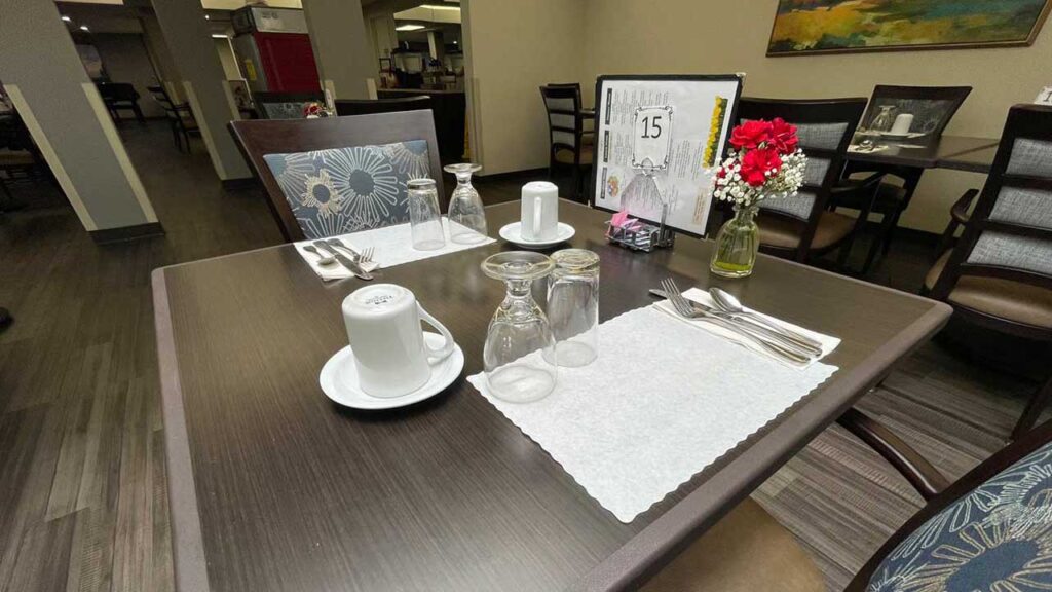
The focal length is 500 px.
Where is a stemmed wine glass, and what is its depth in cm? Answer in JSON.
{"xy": [519, 331], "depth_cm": 52.5}
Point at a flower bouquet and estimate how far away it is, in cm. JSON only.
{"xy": [751, 185], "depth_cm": 67.1}
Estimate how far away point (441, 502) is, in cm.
40.3
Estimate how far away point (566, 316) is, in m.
0.58
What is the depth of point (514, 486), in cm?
41.3
